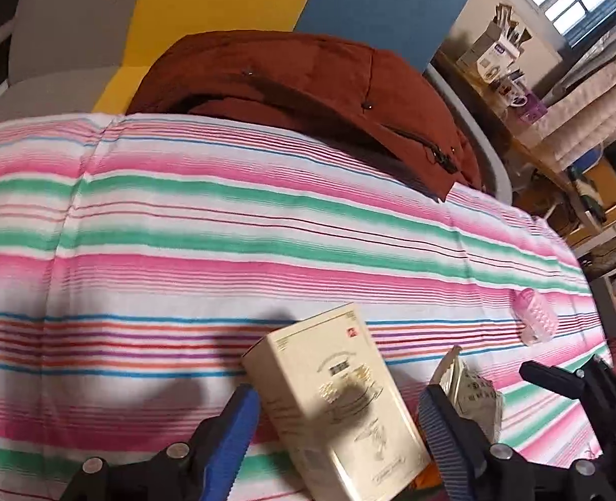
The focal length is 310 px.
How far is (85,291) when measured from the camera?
0.455 feet

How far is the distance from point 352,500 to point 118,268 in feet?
0.545

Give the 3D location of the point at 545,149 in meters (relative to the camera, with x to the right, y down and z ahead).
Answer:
(0.978, -0.490, 0.997)

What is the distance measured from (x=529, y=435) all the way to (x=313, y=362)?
26.2cm

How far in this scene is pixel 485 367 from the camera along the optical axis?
0.745ft

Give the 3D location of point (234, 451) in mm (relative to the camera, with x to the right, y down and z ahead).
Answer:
(-24, 60, 79)

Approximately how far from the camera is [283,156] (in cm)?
25.3

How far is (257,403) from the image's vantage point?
105mm

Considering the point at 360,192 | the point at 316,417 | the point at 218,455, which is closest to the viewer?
the point at 218,455

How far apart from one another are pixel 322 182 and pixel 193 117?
0.129 meters

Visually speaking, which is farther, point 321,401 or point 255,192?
point 255,192

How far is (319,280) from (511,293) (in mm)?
250

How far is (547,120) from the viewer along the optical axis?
106.2 centimetres

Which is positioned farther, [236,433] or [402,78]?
[402,78]

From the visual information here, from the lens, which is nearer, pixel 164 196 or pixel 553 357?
pixel 164 196

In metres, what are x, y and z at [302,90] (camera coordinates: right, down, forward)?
(-0.007, -0.143, 0.251)

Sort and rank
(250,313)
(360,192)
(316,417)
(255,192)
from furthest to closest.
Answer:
(360,192), (255,192), (250,313), (316,417)

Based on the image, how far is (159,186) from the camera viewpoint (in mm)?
192

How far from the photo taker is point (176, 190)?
0.641ft

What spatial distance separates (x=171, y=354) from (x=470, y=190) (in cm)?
40.1

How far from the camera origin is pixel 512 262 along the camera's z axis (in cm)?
33.4

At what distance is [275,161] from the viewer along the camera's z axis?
246 millimetres

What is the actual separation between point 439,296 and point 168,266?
0.690 ft
